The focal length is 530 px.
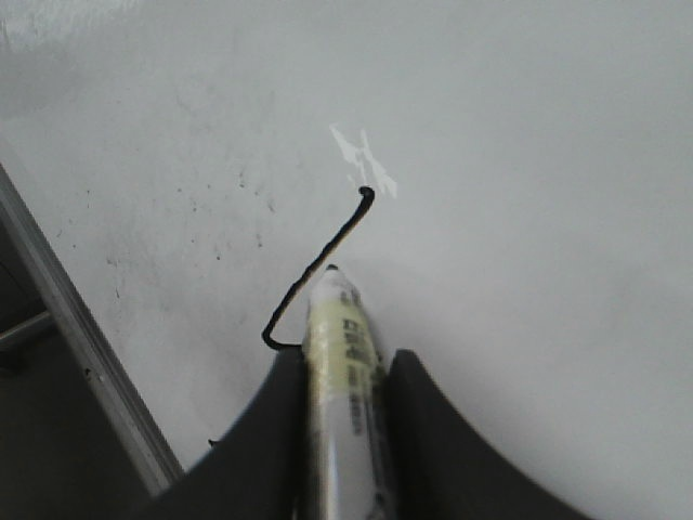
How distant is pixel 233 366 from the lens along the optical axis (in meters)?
0.213

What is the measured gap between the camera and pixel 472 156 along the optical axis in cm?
16.7

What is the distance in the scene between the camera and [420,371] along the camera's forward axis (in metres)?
0.103

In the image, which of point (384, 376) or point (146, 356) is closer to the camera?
point (384, 376)

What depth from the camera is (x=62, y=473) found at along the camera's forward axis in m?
1.065

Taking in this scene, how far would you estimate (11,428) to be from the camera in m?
1.119

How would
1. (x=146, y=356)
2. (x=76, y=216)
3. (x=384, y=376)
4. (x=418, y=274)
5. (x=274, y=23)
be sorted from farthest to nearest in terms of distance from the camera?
(x=76, y=216), (x=146, y=356), (x=274, y=23), (x=418, y=274), (x=384, y=376)

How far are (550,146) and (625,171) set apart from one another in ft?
0.069

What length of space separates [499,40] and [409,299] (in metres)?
0.086

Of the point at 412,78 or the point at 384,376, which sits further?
the point at 412,78

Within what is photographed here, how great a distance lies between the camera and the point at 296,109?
0.676ft

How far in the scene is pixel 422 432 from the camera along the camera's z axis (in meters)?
0.080

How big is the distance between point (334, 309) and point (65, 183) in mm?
221

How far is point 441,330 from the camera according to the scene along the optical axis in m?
0.168

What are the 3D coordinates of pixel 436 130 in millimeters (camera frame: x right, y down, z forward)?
(28, -39, 174)

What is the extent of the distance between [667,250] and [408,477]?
0.343 ft

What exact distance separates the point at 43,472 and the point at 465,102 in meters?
1.217

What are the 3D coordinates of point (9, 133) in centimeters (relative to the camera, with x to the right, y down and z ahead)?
(-20.7, -7.0, 32.4)

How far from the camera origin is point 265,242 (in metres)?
0.209

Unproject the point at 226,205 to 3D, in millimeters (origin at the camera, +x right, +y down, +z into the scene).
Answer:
(-52, -18, 222)

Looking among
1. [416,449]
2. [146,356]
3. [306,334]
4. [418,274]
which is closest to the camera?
[416,449]

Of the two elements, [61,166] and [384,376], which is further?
[61,166]

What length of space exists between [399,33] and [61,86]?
210 millimetres
